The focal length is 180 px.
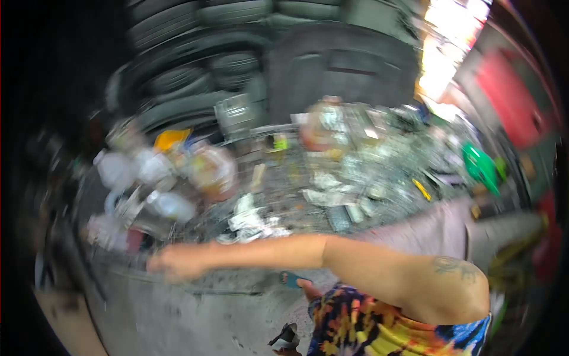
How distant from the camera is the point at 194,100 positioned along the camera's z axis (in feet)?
4.208

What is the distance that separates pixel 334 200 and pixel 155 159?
758 mm

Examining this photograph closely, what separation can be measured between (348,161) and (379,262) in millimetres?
731

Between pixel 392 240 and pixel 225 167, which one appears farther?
pixel 392 240

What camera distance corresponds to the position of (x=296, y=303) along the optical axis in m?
1.203

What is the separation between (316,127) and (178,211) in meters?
0.664

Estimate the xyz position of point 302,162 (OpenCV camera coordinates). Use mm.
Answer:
(56, -95, 873)

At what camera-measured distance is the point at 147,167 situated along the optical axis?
0.541m

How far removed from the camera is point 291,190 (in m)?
0.798

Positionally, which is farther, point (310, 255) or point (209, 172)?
point (209, 172)

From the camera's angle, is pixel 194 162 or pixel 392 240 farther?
pixel 392 240

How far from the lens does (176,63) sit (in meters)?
1.107

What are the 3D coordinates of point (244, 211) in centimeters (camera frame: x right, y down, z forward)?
(-17.7, 11.1, 66.9)

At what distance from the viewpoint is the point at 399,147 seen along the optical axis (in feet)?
3.083

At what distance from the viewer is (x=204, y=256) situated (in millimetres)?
269

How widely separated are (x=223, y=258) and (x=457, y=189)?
1.315 m

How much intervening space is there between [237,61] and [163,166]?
1.257 meters

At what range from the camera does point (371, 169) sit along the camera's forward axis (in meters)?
0.869

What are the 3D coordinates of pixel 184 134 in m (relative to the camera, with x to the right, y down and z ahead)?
(-0.497, -0.219, 0.723)

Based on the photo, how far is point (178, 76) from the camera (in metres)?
1.253

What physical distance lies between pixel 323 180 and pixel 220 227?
48.5cm

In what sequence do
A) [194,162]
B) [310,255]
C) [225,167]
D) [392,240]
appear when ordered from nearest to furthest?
[310,255] → [194,162] → [225,167] → [392,240]

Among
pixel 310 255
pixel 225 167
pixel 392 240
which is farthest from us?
pixel 392 240
